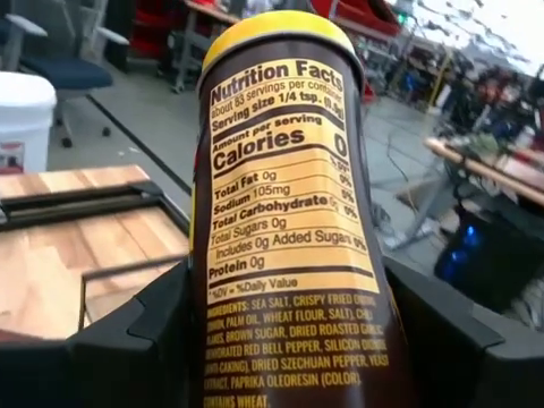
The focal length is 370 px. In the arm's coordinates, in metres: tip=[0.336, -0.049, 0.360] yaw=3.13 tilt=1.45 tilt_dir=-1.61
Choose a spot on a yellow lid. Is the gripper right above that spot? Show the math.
Yellow lid: at (282, 22)
Spot straight below the gripper: (293, 267)
Error right in the picture ~ -0.017 m
Error up in the picture ~ 0.025 m
Picture right, in the arm's axes = (cos(yaw), sin(yaw)) = (cos(3.13), sin(3.13)) = (-1.000, 0.012)
Picture up, in the arm's axes = (-sin(yaw), cos(yaw)) = (-0.012, -1.000)
Move = error right * picture right + error up * picture up = -0.017 * (-1.000, 0.012) + 0.025 * (-0.012, -1.000) = (0.017, -0.025) m
Goal = tip + move = (0.336, -0.049) + (0.017, -0.025) = (0.353, -0.074) m
Length of the move = sqrt(0.017**2 + (-0.025)**2) = 0.030 m
Lined up (within 0.02 m)? 0.030 >= 0.02, so no
